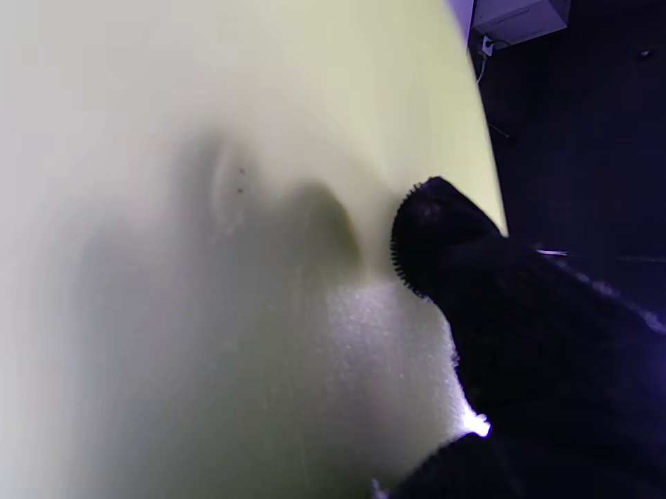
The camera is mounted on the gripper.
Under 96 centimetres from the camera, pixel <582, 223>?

No.

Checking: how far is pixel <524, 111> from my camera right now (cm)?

Approx. 240 centimetres.

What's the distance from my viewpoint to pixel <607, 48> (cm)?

Approx. 211 centimetres.

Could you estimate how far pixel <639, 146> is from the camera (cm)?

Approx. 191 centimetres.

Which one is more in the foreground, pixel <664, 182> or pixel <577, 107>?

Pixel <664, 182>.

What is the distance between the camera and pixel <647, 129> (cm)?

Approx. 191 centimetres.

